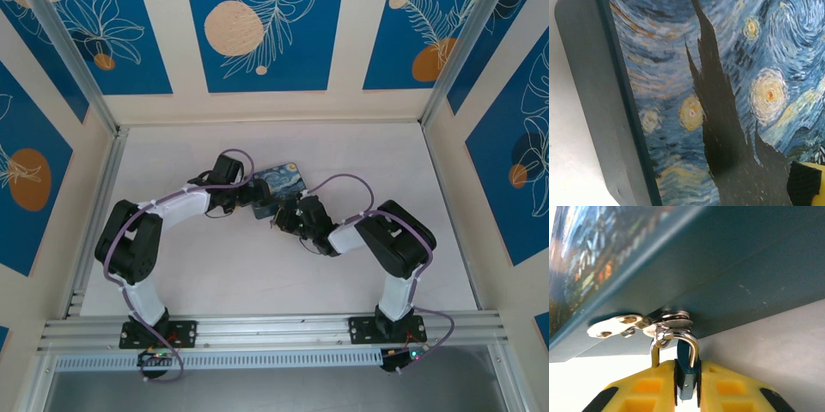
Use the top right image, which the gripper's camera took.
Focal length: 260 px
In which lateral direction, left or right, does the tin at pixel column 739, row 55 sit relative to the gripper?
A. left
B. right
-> B
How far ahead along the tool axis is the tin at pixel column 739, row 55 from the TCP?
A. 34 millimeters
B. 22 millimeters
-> B
